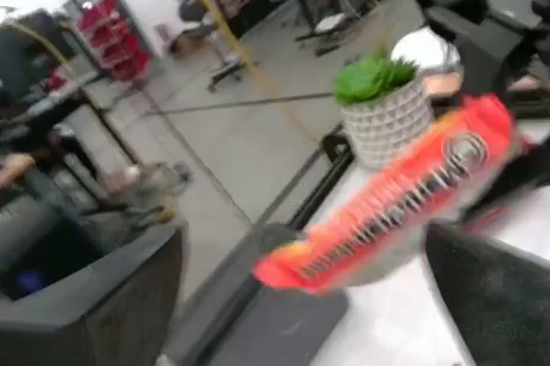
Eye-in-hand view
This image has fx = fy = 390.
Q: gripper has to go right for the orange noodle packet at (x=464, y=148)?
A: Yes.
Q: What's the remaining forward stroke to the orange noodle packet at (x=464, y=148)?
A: Along the tool axis, the orange noodle packet at (x=464, y=148) sits beyond the tool tip by 1.6 inches.
